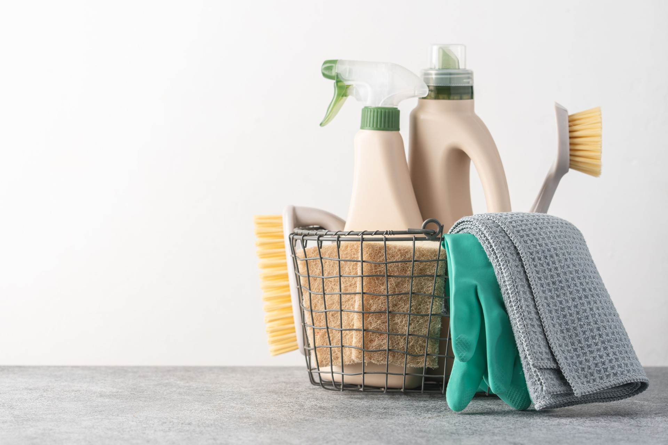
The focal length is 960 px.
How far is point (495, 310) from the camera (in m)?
0.769
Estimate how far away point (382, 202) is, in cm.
85.7
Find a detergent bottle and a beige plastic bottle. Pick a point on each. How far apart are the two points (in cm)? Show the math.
Detergent bottle: at (452, 142), depth ~ 88.1 cm
Beige plastic bottle: at (376, 177), depth ~ 86.1 cm
Offset across the image ~ 7.8 cm
Depth offset = 88.1 - 86.1 = 2.0 cm
Straight-line distance = sqrt(offset across the image**2 + depth offset**2) = sqrt(7.8**2 + 2.0**2) = 8.1 cm
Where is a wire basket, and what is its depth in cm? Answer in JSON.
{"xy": [374, 309], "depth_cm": 83.1}
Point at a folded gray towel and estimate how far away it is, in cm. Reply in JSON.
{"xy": [557, 310], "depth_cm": 76.2}
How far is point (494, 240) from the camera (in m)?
0.775
